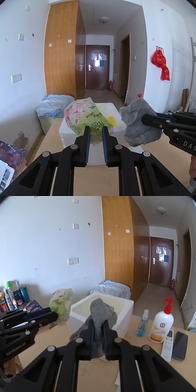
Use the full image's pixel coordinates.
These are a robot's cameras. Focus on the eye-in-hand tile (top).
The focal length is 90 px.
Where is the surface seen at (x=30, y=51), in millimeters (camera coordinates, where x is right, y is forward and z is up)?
(-946, 935, 687)

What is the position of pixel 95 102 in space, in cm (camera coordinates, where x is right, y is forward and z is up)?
(-7.2, 286.3, -12.8)

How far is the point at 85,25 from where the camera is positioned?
7.960 feet

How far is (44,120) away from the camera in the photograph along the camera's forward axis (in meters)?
1.22

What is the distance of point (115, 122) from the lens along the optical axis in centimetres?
25.1

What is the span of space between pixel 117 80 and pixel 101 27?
6.986 feet

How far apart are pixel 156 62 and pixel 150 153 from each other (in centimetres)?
177.8

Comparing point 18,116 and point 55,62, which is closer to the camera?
point 18,116

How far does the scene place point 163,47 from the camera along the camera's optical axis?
132.0cm

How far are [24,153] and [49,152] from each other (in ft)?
1.24

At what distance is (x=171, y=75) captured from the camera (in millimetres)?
1522

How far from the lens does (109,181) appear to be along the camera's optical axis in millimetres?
196

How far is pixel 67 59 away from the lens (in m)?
1.44

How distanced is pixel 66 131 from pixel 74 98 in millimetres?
1513

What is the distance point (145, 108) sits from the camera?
0.467 ft

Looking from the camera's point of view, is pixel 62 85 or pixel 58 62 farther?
pixel 62 85

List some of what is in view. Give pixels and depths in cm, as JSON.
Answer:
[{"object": "green tissue pack", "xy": [85, 116], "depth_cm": 12.7}]

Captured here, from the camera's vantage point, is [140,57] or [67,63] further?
[140,57]
